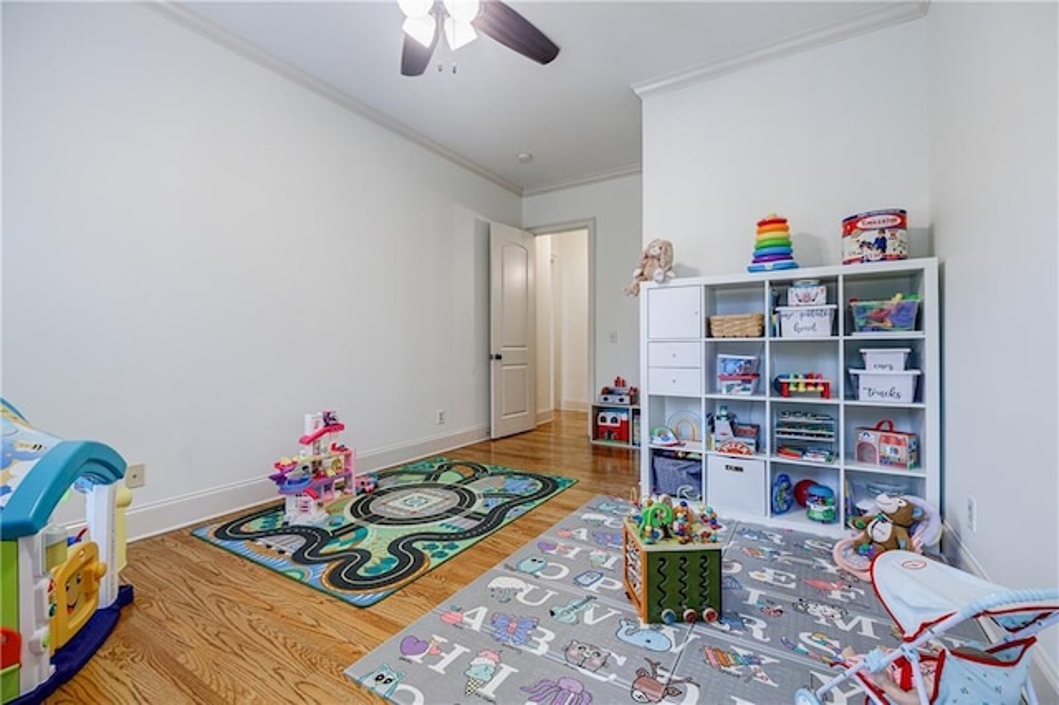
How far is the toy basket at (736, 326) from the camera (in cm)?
242.4
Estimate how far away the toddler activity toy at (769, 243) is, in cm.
237.7
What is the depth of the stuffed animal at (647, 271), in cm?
271.5
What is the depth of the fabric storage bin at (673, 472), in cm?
260.0
